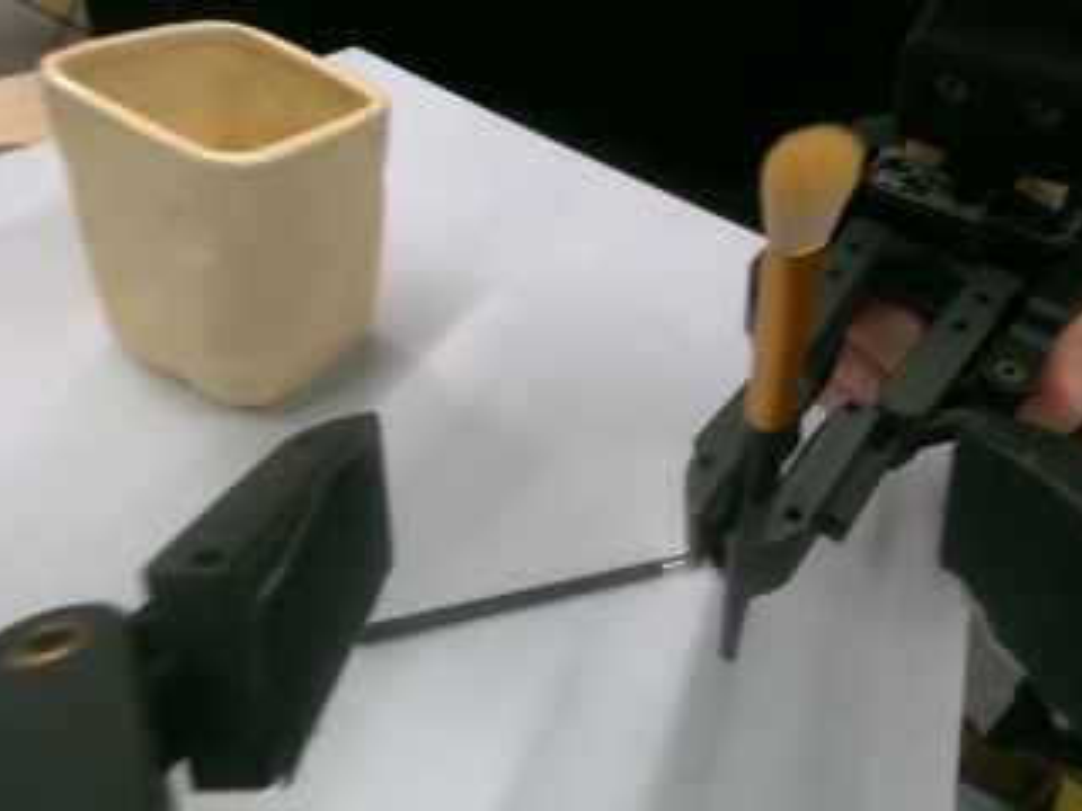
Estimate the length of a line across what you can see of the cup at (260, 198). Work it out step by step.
Actual size ≈ 10.4 cm
Opposite edges: (84, 247), (384, 165)
Size in the image = √((384 - 84)² + (247 - 165)²) = 311 px
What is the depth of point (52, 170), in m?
0.353
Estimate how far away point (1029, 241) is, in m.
0.165
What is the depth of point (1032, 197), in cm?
16.9
